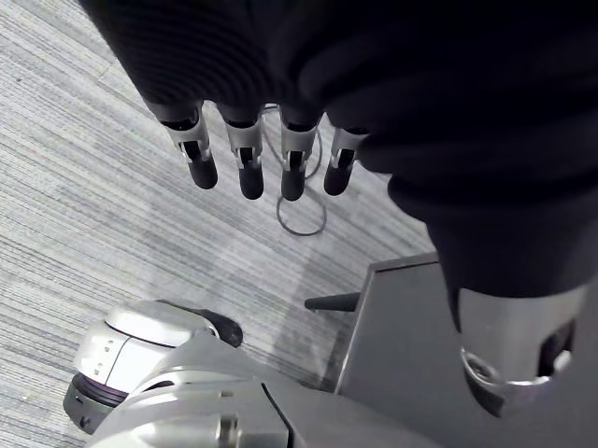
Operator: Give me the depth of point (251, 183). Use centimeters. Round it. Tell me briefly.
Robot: 17 centimeters.
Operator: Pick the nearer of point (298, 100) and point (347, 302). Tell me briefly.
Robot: Point (298, 100) is in front.
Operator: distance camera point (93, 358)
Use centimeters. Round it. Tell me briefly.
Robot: Roughly 26 centimeters from the viewpoint.
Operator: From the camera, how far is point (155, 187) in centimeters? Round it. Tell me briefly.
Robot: Around 58 centimeters.
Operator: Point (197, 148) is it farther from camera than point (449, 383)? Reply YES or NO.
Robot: NO
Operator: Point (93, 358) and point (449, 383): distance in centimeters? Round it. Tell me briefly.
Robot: Approximately 33 centimeters.
